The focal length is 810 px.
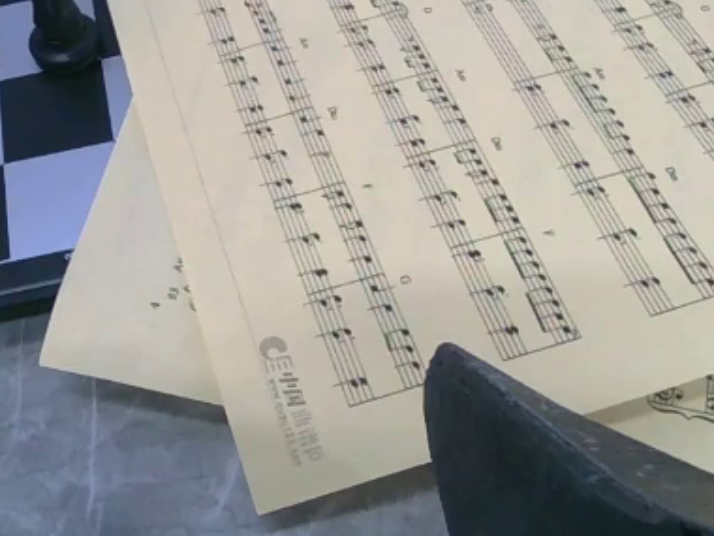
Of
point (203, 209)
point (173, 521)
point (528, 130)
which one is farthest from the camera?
point (528, 130)

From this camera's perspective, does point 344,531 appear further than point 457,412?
Yes

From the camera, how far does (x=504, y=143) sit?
25.1 centimetres

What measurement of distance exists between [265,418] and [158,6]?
0.491ft

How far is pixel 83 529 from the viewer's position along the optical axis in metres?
0.209

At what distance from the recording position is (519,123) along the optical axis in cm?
25.5

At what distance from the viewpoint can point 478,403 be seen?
12.4 cm

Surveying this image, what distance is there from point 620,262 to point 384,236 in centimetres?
6.4

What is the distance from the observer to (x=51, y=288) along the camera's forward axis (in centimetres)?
22.1

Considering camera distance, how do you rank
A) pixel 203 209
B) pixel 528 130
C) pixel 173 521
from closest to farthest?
pixel 173 521 < pixel 203 209 < pixel 528 130

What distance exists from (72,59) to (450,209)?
0.130 meters

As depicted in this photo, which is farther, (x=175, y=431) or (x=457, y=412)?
(x=175, y=431)

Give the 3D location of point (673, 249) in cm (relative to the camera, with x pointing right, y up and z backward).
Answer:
(8.5, 0.5, -23.8)

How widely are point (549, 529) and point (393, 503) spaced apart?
0.126 m

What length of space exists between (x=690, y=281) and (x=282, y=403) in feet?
0.374

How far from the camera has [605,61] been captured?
27.0 centimetres

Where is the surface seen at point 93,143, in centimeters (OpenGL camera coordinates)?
(-8.3, 3.9, -24.5)

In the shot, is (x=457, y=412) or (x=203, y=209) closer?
(x=457, y=412)

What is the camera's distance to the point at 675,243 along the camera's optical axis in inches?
9.40

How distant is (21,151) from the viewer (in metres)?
0.242

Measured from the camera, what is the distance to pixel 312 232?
9.10 inches

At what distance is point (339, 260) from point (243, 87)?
6.8 cm

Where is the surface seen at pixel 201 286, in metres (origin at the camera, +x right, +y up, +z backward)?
(-0.043, -0.005, -0.221)
